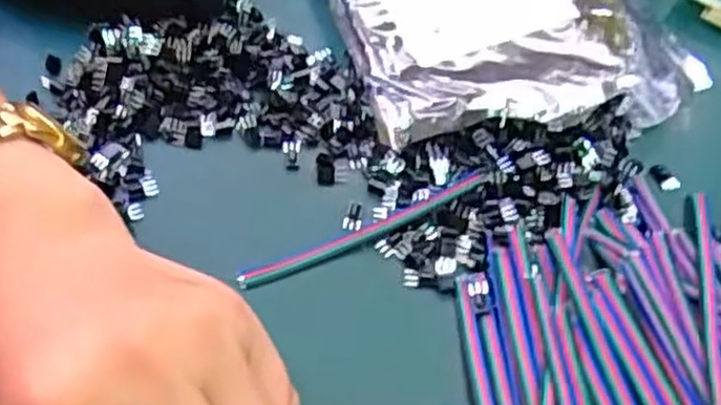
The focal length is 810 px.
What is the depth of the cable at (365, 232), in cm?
30.2
